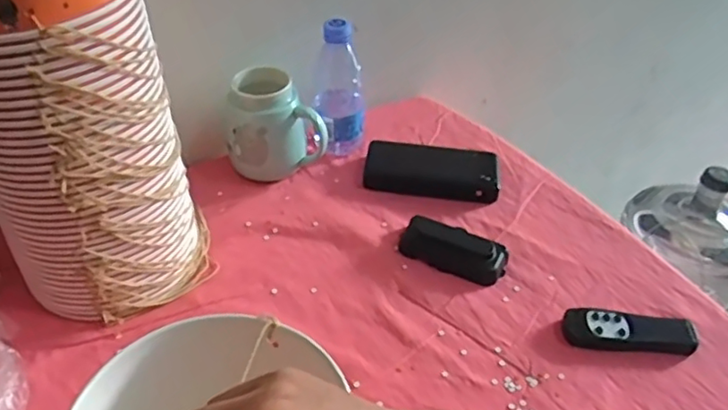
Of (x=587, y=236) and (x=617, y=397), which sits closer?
(x=617, y=397)

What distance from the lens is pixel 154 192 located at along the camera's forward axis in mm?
522

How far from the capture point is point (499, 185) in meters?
0.721

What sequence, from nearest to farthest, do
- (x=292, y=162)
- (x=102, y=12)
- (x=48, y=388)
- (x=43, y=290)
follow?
(x=102, y=12)
(x=48, y=388)
(x=43, y=290)
(x=292, y=162)

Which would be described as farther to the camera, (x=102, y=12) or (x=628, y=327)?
(x=628, y=327)

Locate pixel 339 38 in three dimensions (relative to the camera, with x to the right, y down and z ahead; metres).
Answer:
(-0.028, -0.188, 0.693)

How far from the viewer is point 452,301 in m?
0.598

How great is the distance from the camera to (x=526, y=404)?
51.8 centimetres

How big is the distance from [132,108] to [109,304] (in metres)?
0.188

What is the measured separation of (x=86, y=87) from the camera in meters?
0.432

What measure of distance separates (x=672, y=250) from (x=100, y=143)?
1114 mm

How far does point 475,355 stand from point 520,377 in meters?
0.042

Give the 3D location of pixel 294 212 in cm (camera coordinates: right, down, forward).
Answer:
(-7.7, 0.8, 67.8)

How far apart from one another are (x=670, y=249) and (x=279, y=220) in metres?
0.887

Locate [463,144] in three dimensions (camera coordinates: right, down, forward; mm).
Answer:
(132, -80, 814)

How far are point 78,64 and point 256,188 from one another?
31.5 centimetres

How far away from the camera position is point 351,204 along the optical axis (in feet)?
2.297

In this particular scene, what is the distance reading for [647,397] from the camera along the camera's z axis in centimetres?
53.0

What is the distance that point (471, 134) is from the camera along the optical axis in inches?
32.18

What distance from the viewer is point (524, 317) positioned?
23.18 inches

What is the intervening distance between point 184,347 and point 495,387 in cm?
27.6

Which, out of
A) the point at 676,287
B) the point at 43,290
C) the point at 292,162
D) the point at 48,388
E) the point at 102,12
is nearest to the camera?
the point at 102,12
